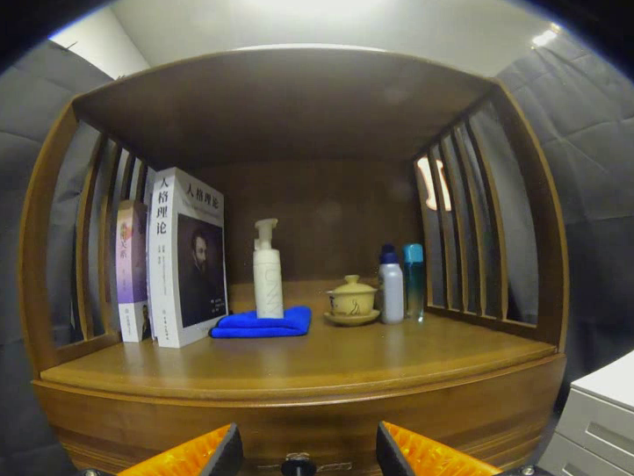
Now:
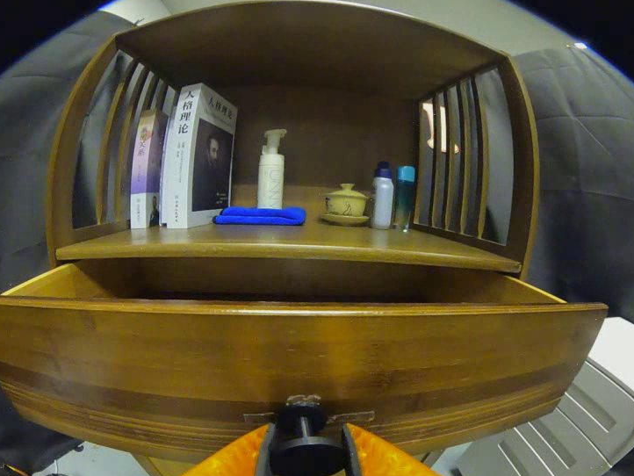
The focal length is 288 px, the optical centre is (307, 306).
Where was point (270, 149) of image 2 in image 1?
[263, 244]
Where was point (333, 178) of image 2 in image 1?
[335, 270]
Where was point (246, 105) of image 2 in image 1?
[232, 189]
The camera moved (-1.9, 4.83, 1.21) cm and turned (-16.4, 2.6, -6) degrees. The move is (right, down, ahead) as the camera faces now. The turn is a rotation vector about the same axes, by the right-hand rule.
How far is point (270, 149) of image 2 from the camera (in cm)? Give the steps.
Same point in image 1: (263, 244)
Lens distortion: too large to triangulate
Estimated depth: about 47.4 cm
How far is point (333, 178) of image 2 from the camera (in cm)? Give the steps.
Same point in image 1: (335, 270)
Lens distortion: too large to triangulate
Estimated depth: about 59.6 cm
